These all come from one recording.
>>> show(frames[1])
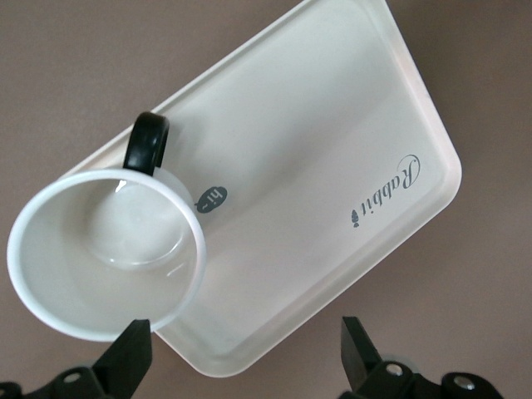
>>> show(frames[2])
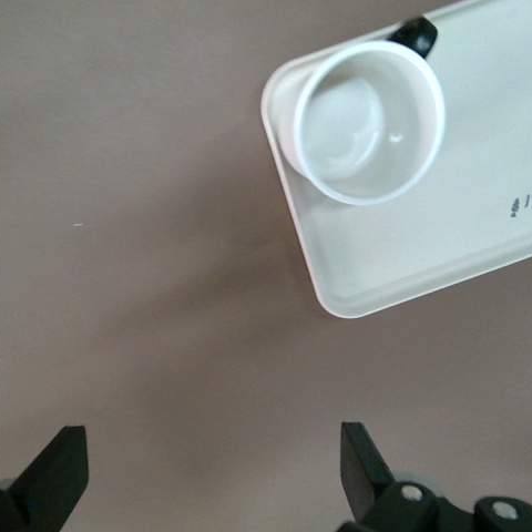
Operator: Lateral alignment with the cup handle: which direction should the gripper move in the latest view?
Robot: right
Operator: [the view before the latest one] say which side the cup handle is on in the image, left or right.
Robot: left
